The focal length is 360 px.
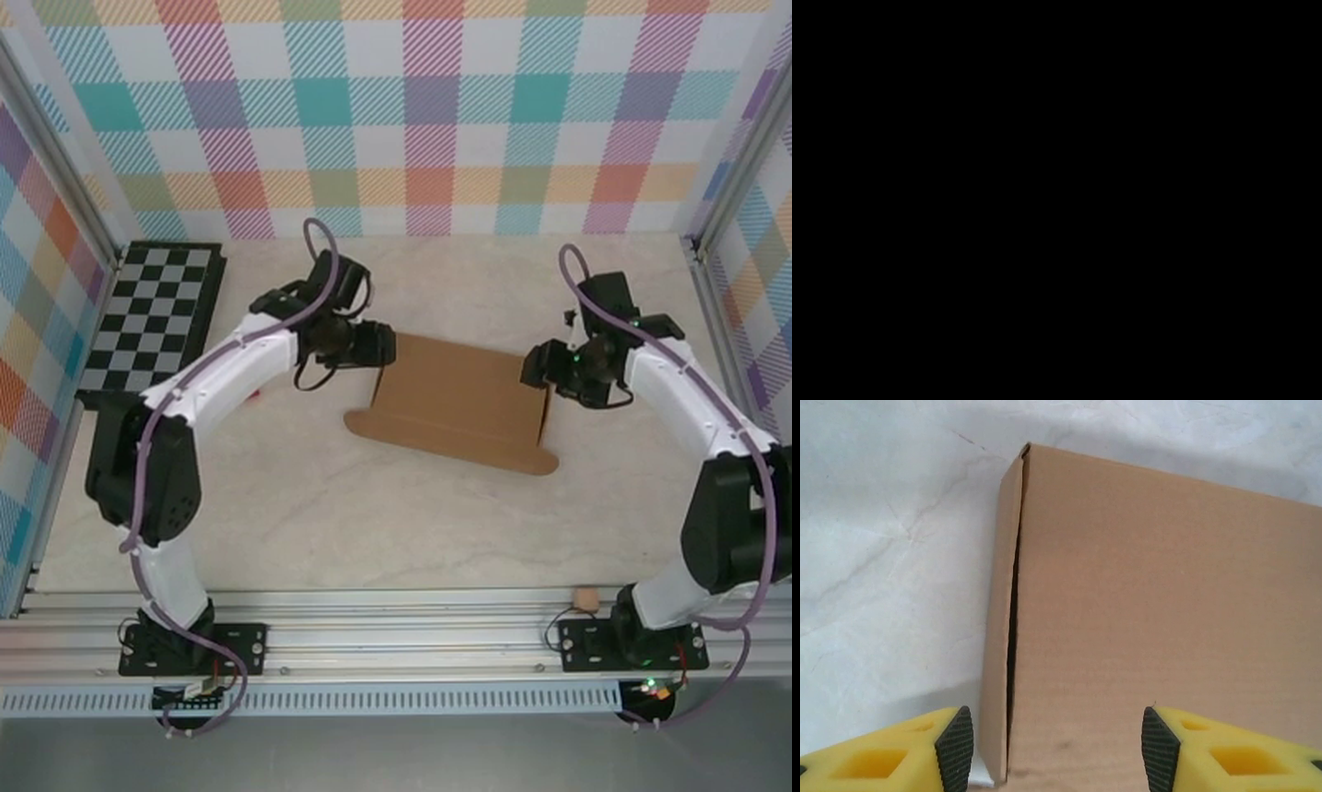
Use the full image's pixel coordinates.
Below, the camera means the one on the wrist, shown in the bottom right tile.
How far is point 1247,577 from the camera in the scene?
220mm

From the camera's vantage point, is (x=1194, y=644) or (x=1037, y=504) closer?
(x=1037, y=504)

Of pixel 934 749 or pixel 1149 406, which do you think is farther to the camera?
pixel 1149 406

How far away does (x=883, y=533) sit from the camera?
0.654ft

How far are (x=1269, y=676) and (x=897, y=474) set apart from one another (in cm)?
25.3

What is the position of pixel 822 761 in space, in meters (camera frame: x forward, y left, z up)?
(0.063, 0.042, -0.029)

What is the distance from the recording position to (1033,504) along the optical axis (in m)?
0.175

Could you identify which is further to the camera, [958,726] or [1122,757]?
[1122,757]

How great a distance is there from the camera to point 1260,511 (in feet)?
0.733

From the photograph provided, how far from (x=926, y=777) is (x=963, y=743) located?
0.023 meters

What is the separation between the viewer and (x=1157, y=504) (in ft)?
0.654

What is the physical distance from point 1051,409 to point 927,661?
0.176m

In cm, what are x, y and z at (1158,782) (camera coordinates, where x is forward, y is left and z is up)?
(8.2, -2.2, -4.2)

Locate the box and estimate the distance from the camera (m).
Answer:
[1179, 599], 0.203 m

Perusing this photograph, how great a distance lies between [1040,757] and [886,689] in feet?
0.309

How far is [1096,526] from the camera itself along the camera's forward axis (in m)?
0.187

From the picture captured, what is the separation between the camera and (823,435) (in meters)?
0.189

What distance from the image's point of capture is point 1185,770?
0.066 m
